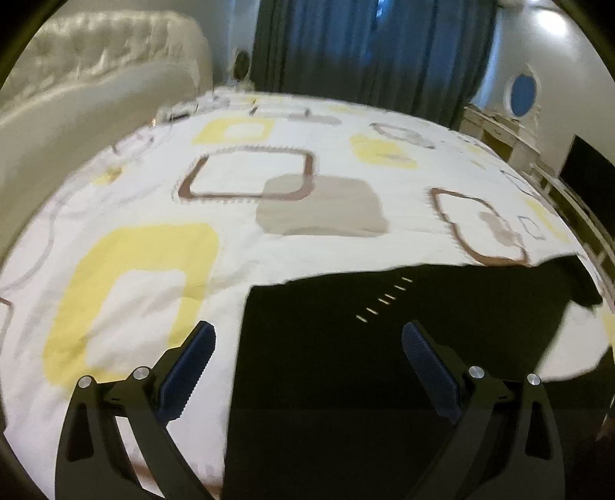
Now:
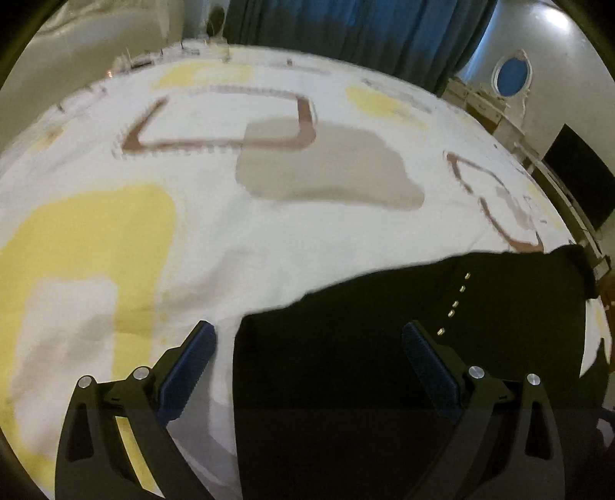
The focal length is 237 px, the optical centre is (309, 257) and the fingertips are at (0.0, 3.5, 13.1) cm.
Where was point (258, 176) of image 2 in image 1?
[270, 219]
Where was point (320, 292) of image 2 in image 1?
[295, 281]
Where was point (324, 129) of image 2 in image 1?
[321, 181]
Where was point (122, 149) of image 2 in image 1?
[178, 195]
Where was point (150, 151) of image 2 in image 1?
[199, 199]
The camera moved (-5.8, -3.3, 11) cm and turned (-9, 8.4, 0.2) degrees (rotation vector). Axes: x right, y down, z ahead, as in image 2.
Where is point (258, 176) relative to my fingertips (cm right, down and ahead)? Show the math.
Match in image 1: (270, 219)
Lens distortion: small
With the camera's turn undone = (270, 219) rotated by (9, -8.4, -0.2) degrees = (231, 177)
Disparity in x = 231 − 258 = -27 px
Pixels from centre = 231 − 309 = -78 px
Depth = (focal length × move right − pixels from centre × move ahead) ÷ disparity = (237 × (-5.8) − (-78) × 11) ÷ (-27) = (-1374.6 − (-858)) ÷ (-27) = -516.6 ÷ (-27) = 19.1 cm
Right of the camera ≈ -4.3 cm
Down from the camera ≈ -6.8 cm
Offset = (right, down, depth) − fingertips = (-4.3, -6.8, 19.1) − (0.0, 3.5, 13.1) = (-4.3, -10.3, 6.0) cm
Between the fingers? no
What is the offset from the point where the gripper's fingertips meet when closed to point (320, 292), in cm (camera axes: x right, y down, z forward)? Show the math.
Match in image 1: (295, 281)
Lens distortion: small
With the camera's turn undone = (295, 281) rotated by (9, -8.4, -0.2) degrees = (260, 244)
Disparity in x = 260 − 320 = -60 px
Pixels from centre = 260 − 309 = -49 px
Depth = (focal length × move right − pixels from centre × move ahead) ÷ disparity = (237 × (-5.8) − (-49) × 11) ÷ (-60) = (-1374.6 − (-539)) ÷ (-60) = -835.6 ÷ (-60) = 13.9 cm
Right of the camera = (x − centre x) × depth ÷ focal length = (320 − 309) × 13.9 ÷ 237 = 0.6 cm
Down from the camera = (y − centre y) × depth ÷ focal length = (292 − 257) × 13.9 ÷ 237 = 2.1 cm
Offset = (right, down, depth) − fingertips = (0.6, 2.1, 13.9) − (0.0, 3.5, 13.1) = (0.6, -1.4, 0.8) cm
Between the fingers? maybe
